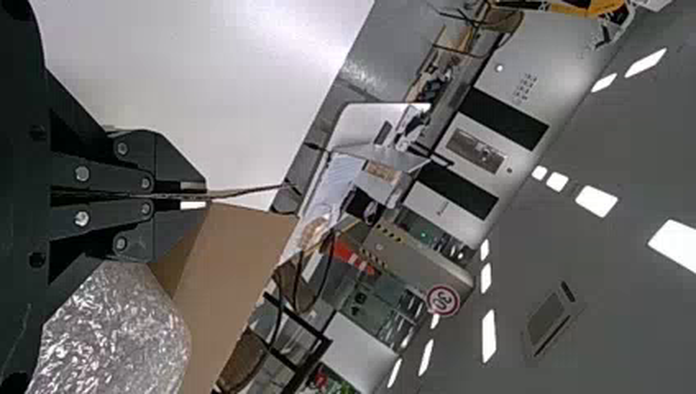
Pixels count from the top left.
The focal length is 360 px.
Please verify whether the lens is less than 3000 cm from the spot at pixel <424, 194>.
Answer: Yes
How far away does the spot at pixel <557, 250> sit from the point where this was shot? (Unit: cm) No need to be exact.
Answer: 477 cm
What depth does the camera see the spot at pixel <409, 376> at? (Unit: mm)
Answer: 7936 mm
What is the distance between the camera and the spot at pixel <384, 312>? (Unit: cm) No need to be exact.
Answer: 1139 cm
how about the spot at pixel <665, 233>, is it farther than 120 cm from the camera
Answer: Yes
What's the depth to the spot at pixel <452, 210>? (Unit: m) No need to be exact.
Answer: 10.59 m
